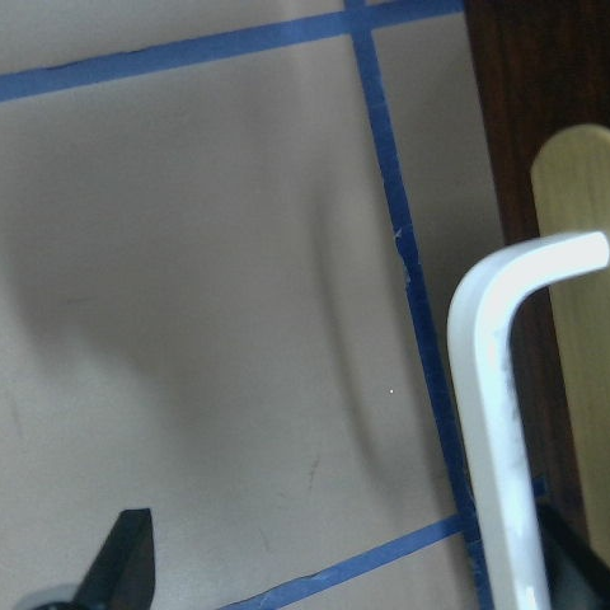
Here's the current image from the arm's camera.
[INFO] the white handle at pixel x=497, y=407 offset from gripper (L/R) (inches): right by 1.5
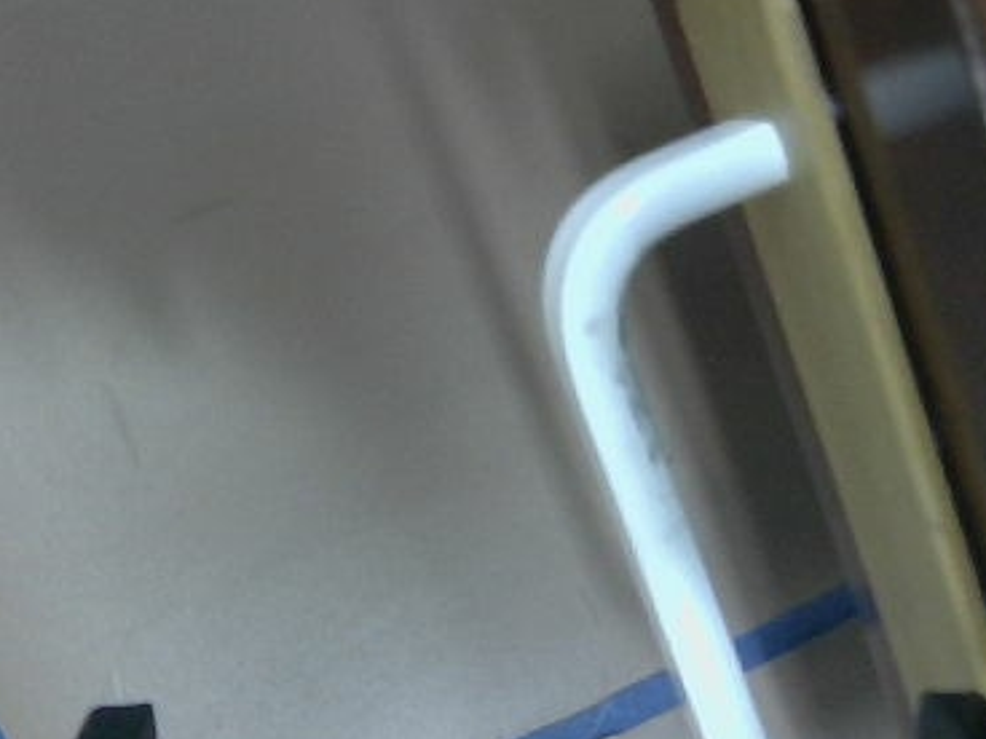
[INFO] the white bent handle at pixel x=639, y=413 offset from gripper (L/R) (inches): right by 0.4
